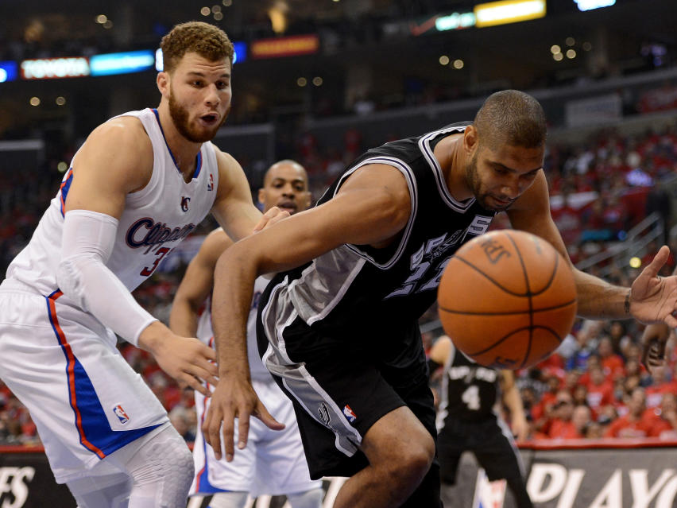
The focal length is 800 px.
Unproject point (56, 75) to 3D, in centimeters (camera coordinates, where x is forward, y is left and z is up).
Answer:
(2889, 1024, 648)

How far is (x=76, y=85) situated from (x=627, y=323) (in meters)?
24.4

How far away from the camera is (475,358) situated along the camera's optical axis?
2847mm

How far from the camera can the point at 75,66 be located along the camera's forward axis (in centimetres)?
2875

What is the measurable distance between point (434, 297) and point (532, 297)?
2.31 ft

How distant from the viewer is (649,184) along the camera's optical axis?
699 inches

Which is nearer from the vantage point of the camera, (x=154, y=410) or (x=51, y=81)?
(x=154, y=410)

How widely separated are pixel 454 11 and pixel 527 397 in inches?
684

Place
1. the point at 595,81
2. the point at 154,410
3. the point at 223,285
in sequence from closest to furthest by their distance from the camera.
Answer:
the point at 223,285
the point at 154,410
the point at 595,81

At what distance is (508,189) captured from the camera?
2791 mm

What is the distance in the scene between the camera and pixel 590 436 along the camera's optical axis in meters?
8.42

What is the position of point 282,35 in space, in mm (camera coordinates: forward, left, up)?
(27590, 1942, 7579)

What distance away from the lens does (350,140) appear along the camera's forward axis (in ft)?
87.4

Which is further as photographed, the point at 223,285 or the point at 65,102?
the point at 65,102

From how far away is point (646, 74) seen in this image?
23601 millimetres

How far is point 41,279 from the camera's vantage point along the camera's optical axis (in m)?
3.21

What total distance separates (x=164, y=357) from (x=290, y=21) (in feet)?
97.2

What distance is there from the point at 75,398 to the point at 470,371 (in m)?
4.06

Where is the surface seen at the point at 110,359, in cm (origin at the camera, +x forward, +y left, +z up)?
(313, 90, -42)

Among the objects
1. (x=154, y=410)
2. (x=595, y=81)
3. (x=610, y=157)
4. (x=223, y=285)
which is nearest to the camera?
(x=223, y=285)

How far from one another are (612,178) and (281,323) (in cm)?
1684

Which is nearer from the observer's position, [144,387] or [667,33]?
[144,387]

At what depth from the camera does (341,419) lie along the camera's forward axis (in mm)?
3092
